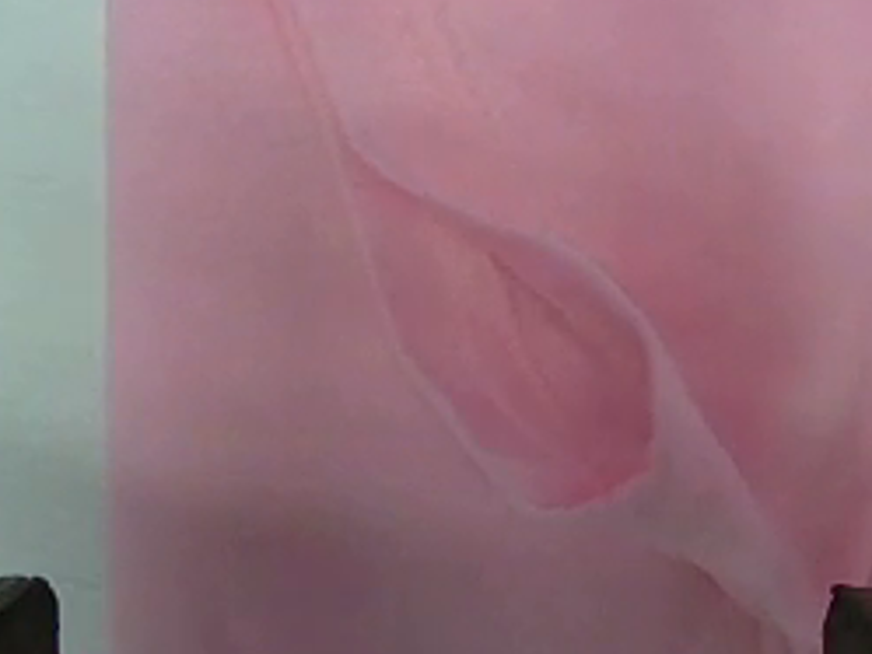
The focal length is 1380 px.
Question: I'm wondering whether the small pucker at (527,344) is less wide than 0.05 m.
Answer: yes

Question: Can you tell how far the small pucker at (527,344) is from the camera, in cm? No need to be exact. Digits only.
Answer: 19

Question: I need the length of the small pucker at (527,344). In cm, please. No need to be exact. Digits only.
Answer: 5

